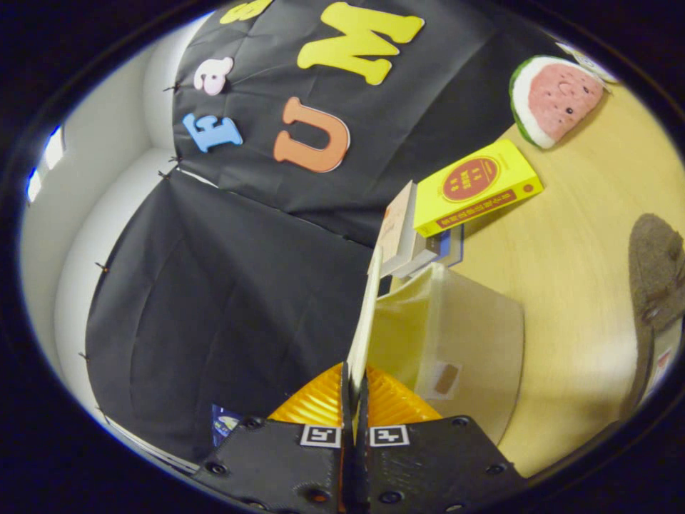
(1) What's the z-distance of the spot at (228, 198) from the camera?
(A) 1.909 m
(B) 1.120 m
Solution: (B) 1.120 m
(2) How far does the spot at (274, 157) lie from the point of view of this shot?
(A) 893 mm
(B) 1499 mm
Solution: (A) 893 mm
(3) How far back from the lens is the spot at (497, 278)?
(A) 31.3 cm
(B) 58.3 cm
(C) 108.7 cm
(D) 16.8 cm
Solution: (A) 31.3 cm
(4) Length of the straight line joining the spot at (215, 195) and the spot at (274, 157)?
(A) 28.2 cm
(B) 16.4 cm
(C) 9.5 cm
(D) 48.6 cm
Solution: (D) 48.6 cm
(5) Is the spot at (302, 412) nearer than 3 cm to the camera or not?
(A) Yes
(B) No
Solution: (B) No
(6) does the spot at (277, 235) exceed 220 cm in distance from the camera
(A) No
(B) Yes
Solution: (A) No
